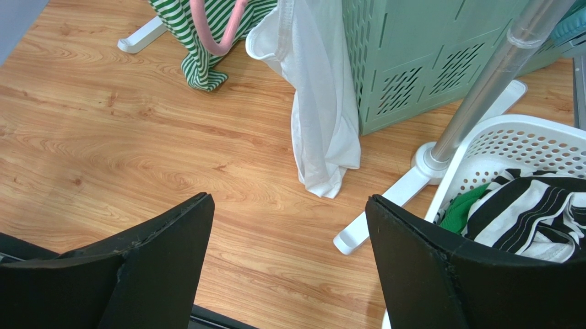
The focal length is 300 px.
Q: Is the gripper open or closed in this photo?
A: Open
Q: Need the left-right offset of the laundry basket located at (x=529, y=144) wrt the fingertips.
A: Right: 30.8cm
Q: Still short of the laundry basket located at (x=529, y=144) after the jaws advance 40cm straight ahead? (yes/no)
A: No
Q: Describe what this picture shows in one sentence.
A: Two black gripper fingers are held over a wood-look floor, with a white bag, a green perforated container, a metal pole on a white base and a white basket of fabric nearby.
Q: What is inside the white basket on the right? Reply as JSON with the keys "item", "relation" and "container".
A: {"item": "striped black and white cloth", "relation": "in", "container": "white basket"}
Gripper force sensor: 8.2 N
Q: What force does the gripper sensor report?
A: 8.2 N
